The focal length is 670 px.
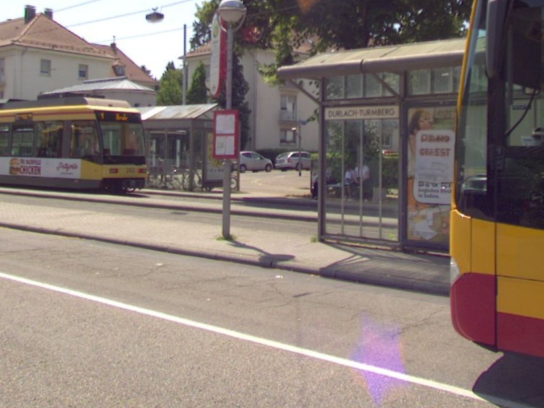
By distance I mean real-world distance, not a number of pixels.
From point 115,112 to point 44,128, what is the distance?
6.73 metres

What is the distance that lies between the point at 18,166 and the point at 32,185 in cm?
83

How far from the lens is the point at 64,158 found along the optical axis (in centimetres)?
2242

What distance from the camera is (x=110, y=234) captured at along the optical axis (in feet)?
35.0

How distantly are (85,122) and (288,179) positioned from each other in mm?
13502

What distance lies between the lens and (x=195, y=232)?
423 inches

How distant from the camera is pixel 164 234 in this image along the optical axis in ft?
34.7

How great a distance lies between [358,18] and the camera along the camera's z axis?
20653 mm

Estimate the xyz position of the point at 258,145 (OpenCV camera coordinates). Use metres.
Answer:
(-1.13, -5.00, 57.31)

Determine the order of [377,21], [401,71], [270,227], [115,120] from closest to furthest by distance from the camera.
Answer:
[401,71] → [270,227] → [377,21] → [115,120]

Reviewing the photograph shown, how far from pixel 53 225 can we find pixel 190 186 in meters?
12.3

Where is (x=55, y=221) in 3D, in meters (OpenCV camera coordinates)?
(-4.12, 0.30, 12.77)

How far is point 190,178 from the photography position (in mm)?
24114

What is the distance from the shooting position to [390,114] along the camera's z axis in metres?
9.15

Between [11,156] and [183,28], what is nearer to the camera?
[11,156]

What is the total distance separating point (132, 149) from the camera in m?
23.5

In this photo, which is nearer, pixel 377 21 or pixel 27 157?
pixel 377 21

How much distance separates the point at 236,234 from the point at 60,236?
2958 mm

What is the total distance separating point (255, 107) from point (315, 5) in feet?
116

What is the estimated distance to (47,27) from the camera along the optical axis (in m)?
62.5

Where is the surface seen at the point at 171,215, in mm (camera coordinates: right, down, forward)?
(-2222, 228, 14735)

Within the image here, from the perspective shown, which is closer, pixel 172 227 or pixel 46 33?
pixel 172 227

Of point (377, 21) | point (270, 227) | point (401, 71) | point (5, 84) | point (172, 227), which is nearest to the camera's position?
point (401, 71)
